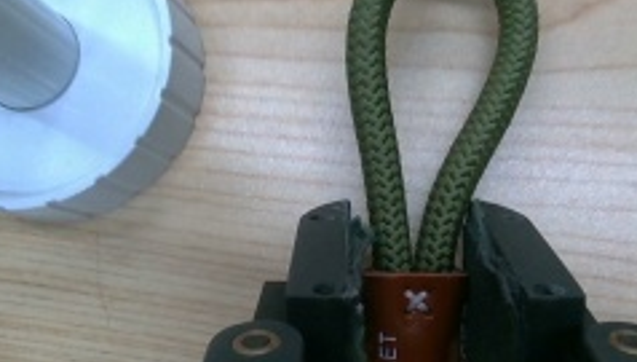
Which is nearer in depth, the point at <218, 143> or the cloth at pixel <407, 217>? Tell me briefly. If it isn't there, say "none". none
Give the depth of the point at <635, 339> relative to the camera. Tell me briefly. Somewhere near 2.6 inches.
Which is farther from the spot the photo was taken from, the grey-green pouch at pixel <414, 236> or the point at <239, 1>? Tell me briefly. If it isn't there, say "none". none
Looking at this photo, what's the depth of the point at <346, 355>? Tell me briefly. 2.8 inches from the camera.
